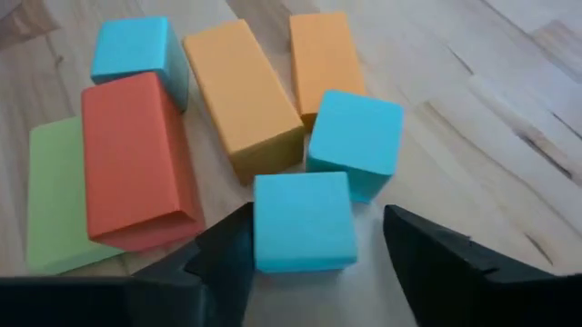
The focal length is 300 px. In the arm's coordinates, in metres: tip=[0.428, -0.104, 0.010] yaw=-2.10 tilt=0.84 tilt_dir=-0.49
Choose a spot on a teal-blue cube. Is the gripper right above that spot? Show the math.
Teal-blue cube: pixel (303, 221)
Going straight down, the gripper lands at: (324, 215)
Error right in the image ≈ -0.007 m
Error up in the image ≈ -0.009 m
Image right, in the arm's axes = (cos(yaw), sin(yaw)) = (cos(-2.10), sin(-2.10)) = (-0.505, -0.863)
Image up, in the arm's axes = (-sin(yaw), cos(yaw)) = (0.863, -0.505)
Move = error right · image right + error up · image up = -0.007 · (-0.505, -0.863) + (-0.009) · (0.863, -0.505) = (-0.004, 0.011) m
New position = tip + move = (0.428, -0.104) + (-0.004, 0.011) = (0.424, -0.093) m
Distance to move = √((-0.004)² + 0.011²) = 0.012 m
Lined up (within 0.02 m)? 0.012 < 0.02, so yes
